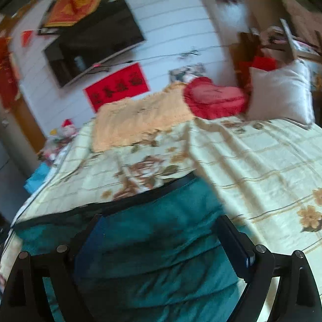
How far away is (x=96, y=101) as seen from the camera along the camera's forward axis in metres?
1.093

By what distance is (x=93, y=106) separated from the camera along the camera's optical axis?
1116 mm

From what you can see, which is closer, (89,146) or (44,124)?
(89,146)

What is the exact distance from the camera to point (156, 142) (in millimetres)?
767

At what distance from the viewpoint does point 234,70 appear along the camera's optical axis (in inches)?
34.78

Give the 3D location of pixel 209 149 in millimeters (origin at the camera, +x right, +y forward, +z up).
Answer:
(144, 444, 38)

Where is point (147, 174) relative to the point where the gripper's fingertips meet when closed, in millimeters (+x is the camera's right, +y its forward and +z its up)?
(-40, 328, 7)

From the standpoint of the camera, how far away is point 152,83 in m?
1.021

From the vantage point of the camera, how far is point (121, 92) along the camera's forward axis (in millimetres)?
1065

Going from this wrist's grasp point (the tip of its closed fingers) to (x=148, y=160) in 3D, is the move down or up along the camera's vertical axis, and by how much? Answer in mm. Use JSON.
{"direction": "up", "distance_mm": 51}

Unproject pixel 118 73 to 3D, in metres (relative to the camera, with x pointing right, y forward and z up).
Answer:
(-0.309, 0.975, 0.658)

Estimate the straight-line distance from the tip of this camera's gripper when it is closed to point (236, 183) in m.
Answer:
0.245

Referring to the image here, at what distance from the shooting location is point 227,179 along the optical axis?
1.061 ft

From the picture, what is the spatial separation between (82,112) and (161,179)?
1.093 metres

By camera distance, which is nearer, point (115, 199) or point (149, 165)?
point (115, 199)

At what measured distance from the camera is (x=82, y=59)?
2.589ft

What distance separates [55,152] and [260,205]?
1.292m

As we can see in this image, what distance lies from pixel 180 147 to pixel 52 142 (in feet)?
3.573

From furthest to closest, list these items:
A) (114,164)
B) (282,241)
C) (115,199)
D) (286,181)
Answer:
(114,164) > (115,199) > (286,181) > (282,241)

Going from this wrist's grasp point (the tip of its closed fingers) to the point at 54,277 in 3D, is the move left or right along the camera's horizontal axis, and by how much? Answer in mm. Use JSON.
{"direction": "left", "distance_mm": 46}

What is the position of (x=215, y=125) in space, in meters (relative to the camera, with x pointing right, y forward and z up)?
(0.223, 0.596, 0.152)

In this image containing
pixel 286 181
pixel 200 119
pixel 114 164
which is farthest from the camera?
pixel 200 119

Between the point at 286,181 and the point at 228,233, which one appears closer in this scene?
the point at 228,233

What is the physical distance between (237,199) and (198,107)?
2.059 ft

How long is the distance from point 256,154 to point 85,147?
952 millimetres

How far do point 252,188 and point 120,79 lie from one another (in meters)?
1.101

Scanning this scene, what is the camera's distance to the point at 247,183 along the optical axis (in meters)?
0.288
